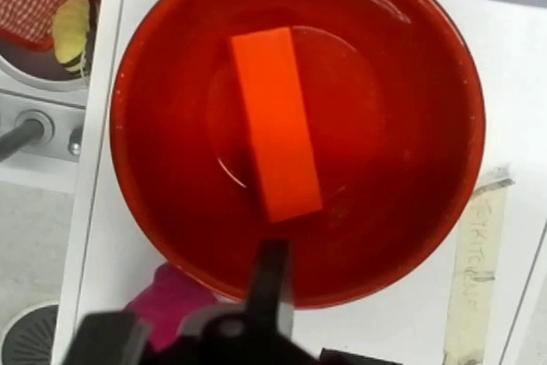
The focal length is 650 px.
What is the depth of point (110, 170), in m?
0.33
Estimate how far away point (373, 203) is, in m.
0.32
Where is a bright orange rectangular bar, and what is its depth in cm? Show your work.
Pixel: (277, 125)
Opposite edges: (259, 31), (293, 218)
Size in pixels = sqrt((293 - 259)^2 + (218 - 31)^2) = 190 px
Physical size ≈ 9.0 cm
Depth = focal length * physical size / size in pixels = 650 * 9.0 / 190 = 30.8 cm
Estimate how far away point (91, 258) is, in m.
0.34
